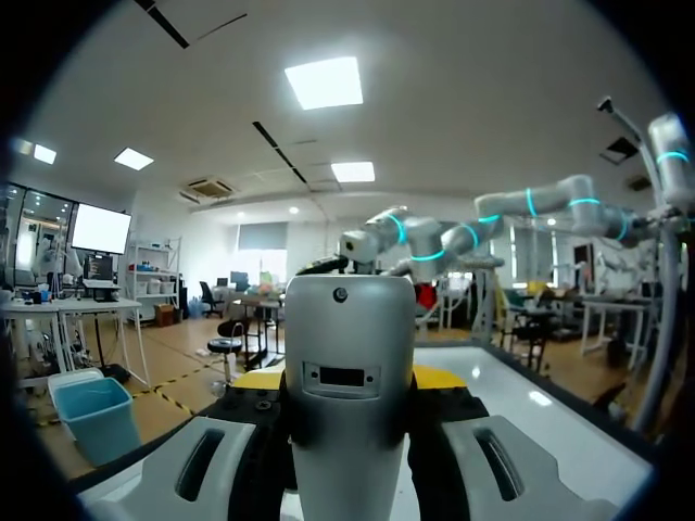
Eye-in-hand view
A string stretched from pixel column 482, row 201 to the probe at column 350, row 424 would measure 0.83 m.
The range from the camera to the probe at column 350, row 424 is 0.07 m.
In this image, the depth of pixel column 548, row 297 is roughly 2.23 m.
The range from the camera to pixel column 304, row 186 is 3.81 m.
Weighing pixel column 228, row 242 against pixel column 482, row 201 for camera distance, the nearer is pixel column 482, row 201.
